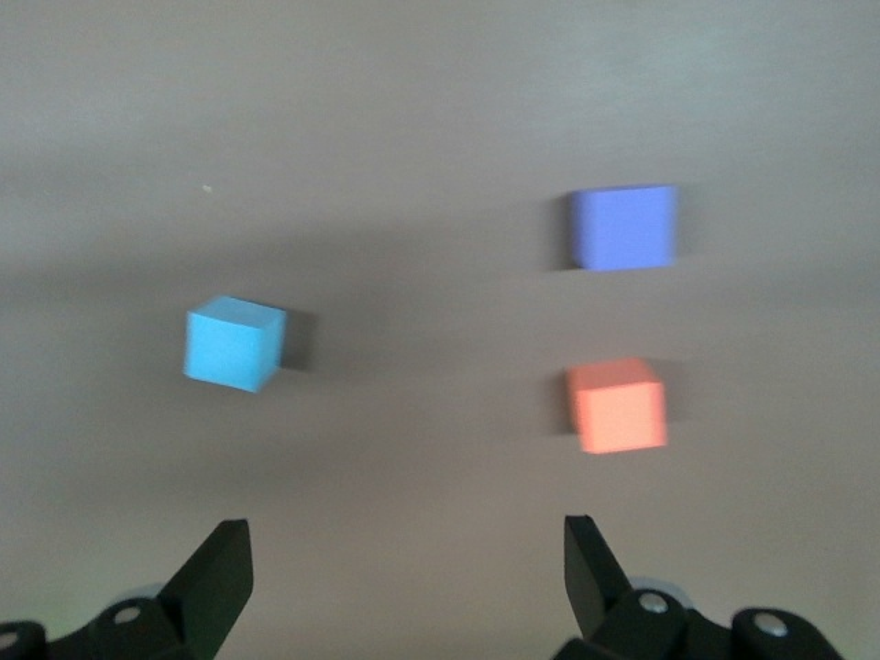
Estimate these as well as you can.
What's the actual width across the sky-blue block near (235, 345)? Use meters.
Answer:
Probably around 0.089 m.
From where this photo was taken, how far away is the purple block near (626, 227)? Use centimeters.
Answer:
40.2 cm or so.
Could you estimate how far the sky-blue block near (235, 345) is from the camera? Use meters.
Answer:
About 0.451 m from the camera.
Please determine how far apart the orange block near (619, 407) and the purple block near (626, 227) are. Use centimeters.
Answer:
It comes to 15.1 cm.
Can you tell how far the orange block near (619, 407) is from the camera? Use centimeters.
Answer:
I'd estimate 44.9 cm.
